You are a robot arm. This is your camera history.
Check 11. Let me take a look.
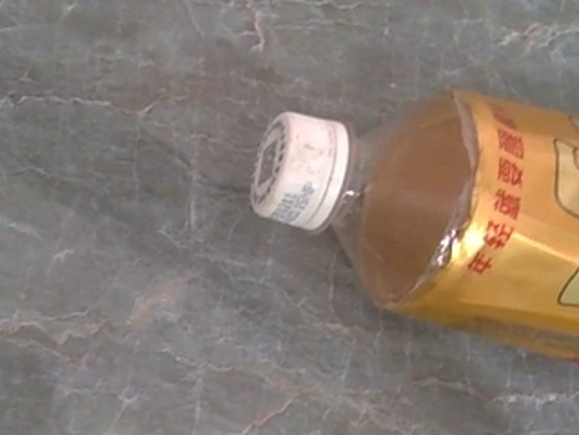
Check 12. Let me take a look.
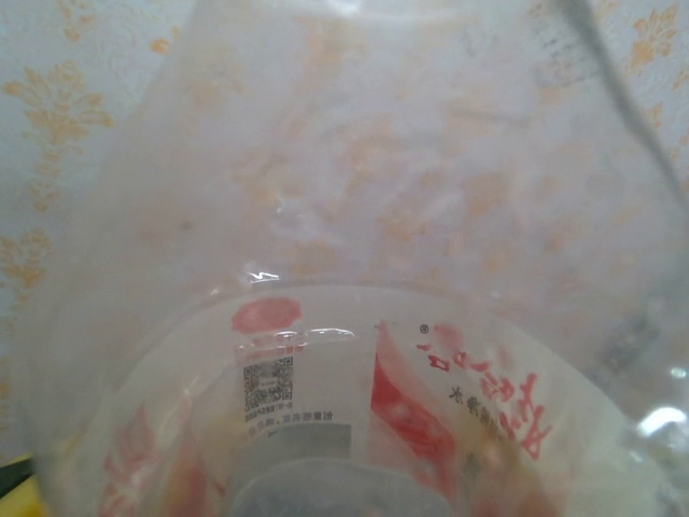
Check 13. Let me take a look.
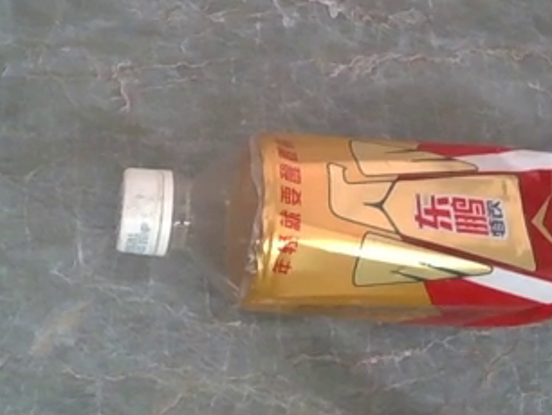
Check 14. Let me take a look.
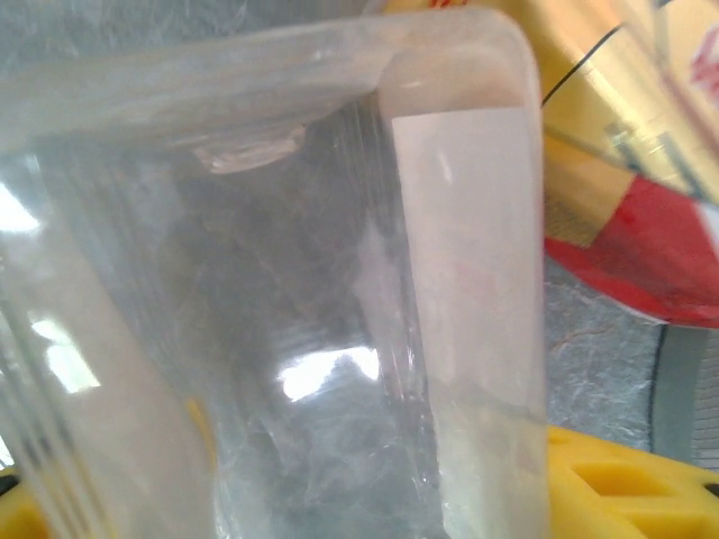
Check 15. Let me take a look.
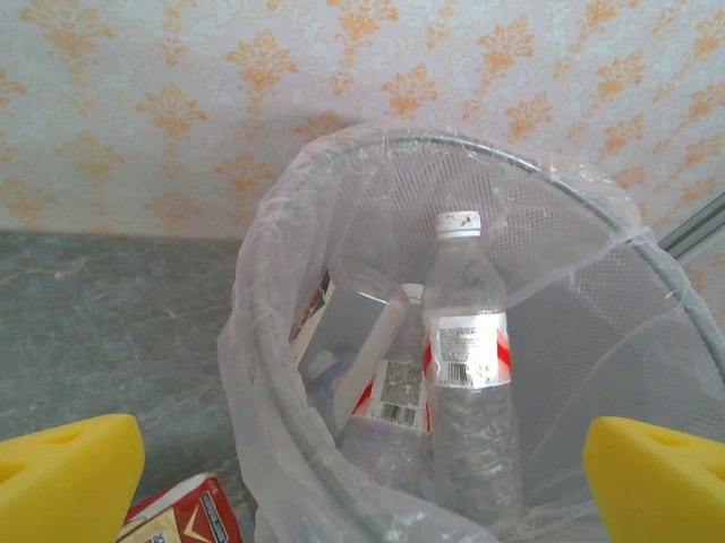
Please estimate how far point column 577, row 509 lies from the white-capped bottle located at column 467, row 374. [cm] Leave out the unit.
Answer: 10.4
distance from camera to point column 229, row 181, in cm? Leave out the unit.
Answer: 47.5
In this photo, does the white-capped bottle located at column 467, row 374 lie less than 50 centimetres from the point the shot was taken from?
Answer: yes
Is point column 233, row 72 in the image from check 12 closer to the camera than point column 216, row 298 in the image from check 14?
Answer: no
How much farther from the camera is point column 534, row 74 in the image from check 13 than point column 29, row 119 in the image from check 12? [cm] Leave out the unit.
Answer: 9.2
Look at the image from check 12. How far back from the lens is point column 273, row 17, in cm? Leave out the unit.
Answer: 28.5
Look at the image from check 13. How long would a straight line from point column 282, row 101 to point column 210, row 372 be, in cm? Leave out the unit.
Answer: 12.1
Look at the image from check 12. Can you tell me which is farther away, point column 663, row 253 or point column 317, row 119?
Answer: point column 663, row 253
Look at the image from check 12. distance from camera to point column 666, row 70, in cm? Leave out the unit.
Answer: 41.1
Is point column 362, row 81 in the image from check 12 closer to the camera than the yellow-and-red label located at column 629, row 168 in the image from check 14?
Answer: no
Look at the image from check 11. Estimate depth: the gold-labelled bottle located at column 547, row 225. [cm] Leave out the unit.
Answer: 19.2
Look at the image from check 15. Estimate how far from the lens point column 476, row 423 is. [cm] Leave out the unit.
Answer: 29.5
